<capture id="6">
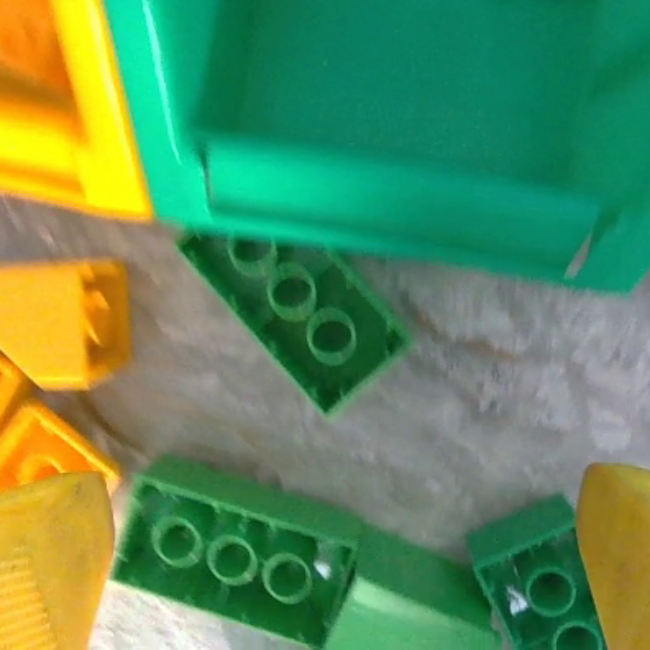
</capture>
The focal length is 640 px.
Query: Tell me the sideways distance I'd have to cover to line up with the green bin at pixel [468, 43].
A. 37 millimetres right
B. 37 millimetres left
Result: A
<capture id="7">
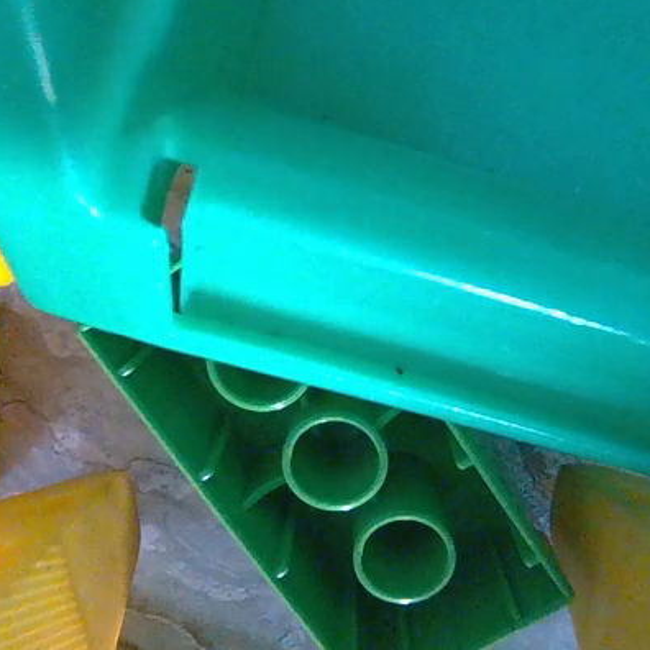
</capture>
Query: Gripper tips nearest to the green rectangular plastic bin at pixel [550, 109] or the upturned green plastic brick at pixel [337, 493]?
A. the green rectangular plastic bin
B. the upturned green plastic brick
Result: B
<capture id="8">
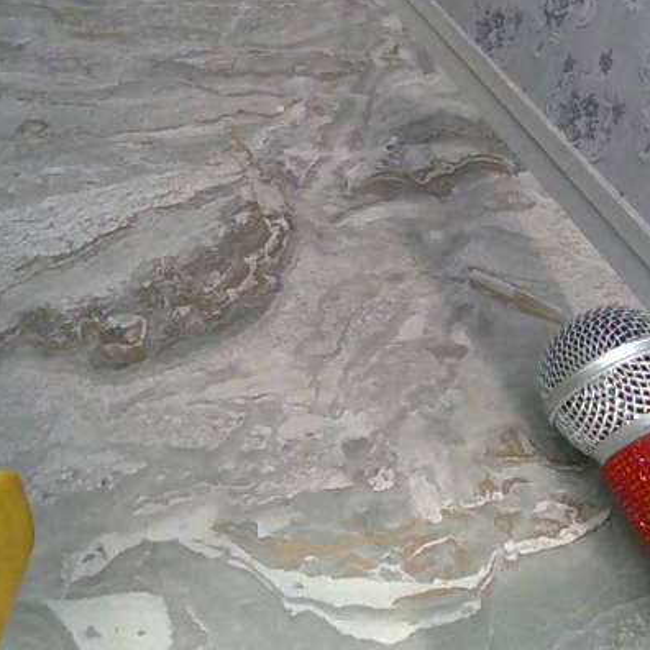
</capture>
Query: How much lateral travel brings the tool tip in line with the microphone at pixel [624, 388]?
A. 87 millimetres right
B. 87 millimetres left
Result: A
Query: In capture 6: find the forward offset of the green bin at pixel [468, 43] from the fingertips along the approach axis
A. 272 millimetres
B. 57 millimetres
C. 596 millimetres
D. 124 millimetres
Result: D
